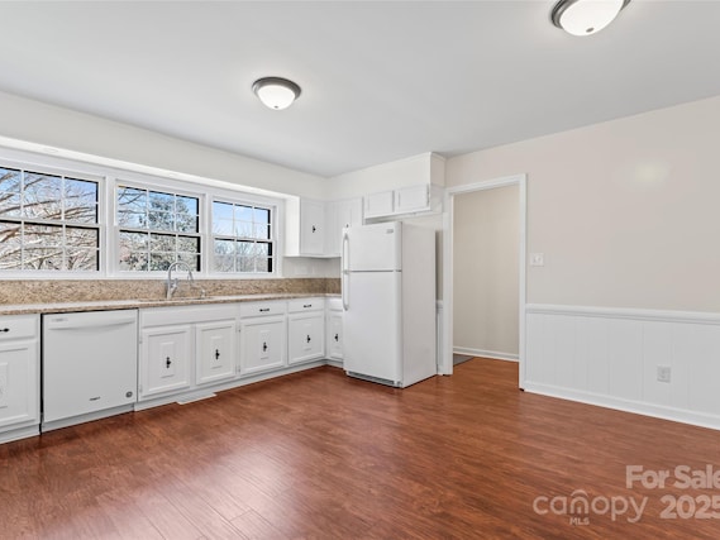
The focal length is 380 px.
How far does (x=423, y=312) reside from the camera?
4.16 m

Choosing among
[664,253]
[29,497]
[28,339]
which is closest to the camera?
[29,497]

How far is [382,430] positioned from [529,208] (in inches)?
100

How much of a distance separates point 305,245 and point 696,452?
13.4ft

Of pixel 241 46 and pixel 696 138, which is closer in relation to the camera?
pixel 241 46

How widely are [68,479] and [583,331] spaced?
12.8ft

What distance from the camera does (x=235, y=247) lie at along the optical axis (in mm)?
4627

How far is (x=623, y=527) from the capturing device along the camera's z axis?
171 centimetres

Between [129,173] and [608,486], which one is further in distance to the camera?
[129,173]

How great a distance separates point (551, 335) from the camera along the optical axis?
364 cm

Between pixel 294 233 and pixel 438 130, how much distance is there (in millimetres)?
2284

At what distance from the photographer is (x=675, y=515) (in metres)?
1.82

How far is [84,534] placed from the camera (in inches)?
64.1

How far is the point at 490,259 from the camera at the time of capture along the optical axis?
5.34 m

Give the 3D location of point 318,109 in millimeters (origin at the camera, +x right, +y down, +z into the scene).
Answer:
(-341, -1301, 3077)

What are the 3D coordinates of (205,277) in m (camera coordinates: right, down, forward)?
(-1.73, 0.09, 4.22)

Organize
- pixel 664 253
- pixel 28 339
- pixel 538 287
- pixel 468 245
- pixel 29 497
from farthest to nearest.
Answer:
pixel 468 245 > pixel 538 287 > pixel 664 253 > pixel 28 339 > pixel 29 497

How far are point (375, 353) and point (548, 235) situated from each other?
207 cm

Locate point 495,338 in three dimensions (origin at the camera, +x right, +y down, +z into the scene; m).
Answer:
(1.86, 0.94, 5.29)

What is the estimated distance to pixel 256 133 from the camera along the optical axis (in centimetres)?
358

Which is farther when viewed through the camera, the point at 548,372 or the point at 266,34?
the point at 548,372

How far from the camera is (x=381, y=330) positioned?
397cm

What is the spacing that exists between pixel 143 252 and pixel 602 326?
4.35 meters
